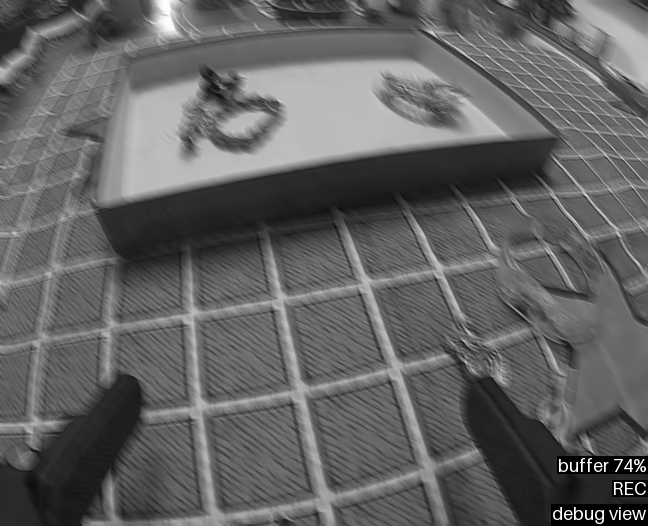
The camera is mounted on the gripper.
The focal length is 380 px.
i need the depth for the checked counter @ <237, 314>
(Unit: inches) 6.3 in
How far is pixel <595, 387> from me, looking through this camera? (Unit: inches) 5.7 in
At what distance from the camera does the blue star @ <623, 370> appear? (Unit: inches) 5.9 in
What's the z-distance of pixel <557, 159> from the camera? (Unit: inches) 10.4 in
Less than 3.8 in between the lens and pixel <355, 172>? no
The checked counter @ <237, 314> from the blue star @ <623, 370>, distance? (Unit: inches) 7.8 in
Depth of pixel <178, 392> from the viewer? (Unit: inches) 5.4 in
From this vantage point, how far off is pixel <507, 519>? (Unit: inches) 4.3 in
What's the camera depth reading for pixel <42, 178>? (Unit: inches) 8.5 in
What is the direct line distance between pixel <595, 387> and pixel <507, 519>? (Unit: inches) 3.1 in
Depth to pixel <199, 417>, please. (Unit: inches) 5.2 in
